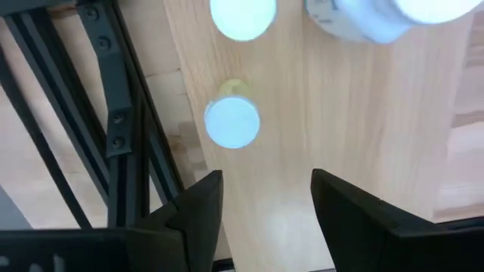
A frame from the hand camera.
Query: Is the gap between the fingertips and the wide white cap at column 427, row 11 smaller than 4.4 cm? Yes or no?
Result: No.
